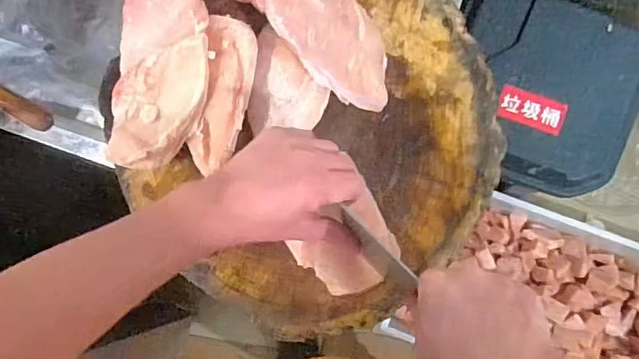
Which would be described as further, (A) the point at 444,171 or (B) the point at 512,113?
(B) the point at 512,113

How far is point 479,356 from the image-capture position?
12.87 inches

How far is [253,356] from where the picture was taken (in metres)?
1.417

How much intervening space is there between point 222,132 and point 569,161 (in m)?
0.705

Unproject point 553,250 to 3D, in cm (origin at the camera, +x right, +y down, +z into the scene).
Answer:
(56.3, 17.2, 125.4)

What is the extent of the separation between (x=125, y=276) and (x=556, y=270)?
1139mm

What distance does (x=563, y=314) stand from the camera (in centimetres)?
121.1

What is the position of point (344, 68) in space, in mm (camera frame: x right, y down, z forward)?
(26, -115, 550)

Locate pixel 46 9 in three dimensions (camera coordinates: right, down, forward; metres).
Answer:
(-0.378, -0.234, 0.739)

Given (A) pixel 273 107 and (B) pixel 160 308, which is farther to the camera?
(B) pixel 160 308

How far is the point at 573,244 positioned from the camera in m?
1.268

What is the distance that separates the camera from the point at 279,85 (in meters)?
0.564

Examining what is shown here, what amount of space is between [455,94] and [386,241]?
0.177m

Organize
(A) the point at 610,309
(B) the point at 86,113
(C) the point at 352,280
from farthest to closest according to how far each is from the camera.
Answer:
(A) the point at 610,309 > (B) the point at 86,113 > (C) the point at 352,280

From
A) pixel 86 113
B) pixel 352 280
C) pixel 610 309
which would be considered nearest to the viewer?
pixel 352 280

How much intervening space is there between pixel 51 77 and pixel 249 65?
0.340 meters

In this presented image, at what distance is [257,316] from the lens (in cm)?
56.7

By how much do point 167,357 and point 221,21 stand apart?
1099 millimetres

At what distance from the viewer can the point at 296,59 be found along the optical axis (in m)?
0.545

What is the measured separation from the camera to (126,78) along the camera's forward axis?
550 millimetres

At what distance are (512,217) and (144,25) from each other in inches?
40.65

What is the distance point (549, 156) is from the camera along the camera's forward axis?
981mm

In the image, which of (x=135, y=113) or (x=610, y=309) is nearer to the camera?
(x=135, y=113)
